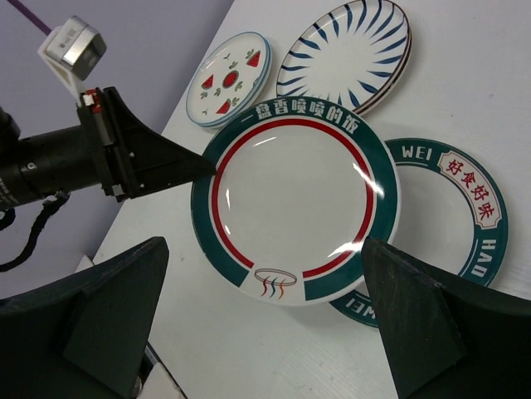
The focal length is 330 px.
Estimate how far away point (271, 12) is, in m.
0.651
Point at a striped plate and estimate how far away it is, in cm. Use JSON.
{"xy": [349, 58], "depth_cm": 45.3}
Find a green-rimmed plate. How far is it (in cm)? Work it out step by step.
Location: (304, 183)
Edges: (233, 284), (355, 114)
Span in pixels = √((355 - 233)² + (284 - 114)²) = 209 px
True span ≈ 19.8 cm
Depth = focal length × true span / span in pixels = 330 × 19.8 / 209 = 31.3 cm
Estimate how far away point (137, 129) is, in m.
0.289
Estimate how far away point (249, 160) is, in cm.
33.7
